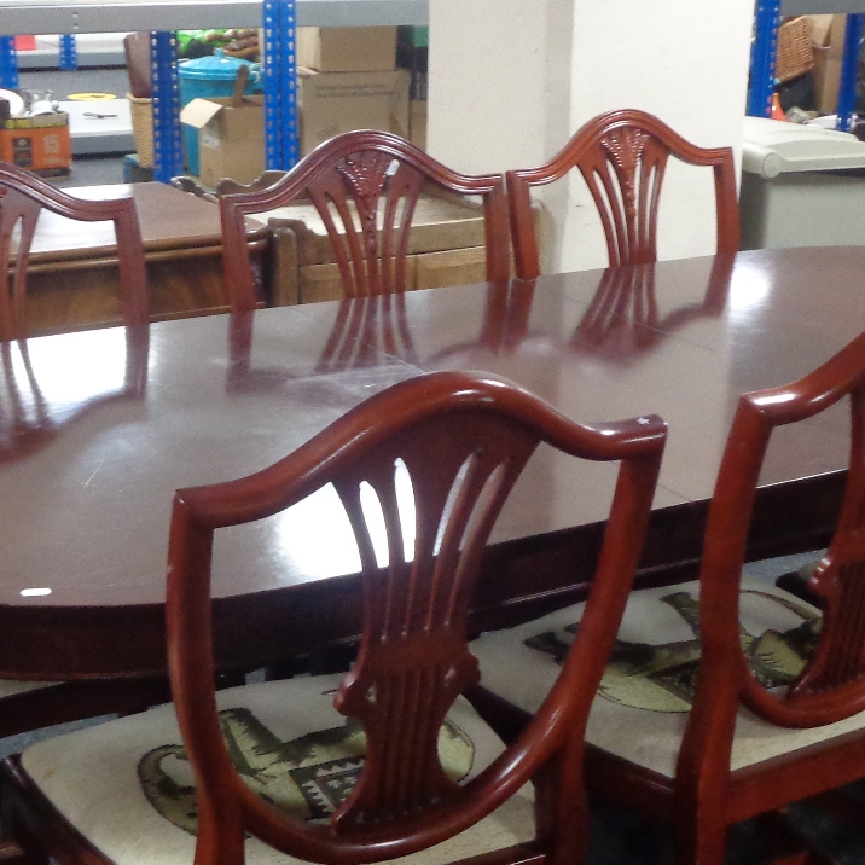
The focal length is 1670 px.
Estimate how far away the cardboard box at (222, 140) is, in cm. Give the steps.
Edge pixels: (216, 100), (216, 185)
Physical size ≈ 29.7 cm
Size in the image = 185 − 100 = 85 px
Distance = focal length × physical size / size in the image = 1670 × 29.7 / 85 = 583.5 cm
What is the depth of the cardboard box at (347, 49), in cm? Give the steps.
Edge pixels: (297, 50), (396, 48)
Physical size ≈ 34.2 cm
Size in the image = √((396 − 297)² + (50 − 48)²) = 99 px
Distance = focal length × physical size / size in the image = 1670 × 34.2 / 99 = 576.9 cm
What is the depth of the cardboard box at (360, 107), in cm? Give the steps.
Edge pixels: (298, 108), (409, 108)
Physical size ≈ 38.7 cm
Size in the image = 409 − 298 = 111 px
Distance = focal length × physical size / size in the image = 1670 × 38.7 / 111 = 582.2 cm
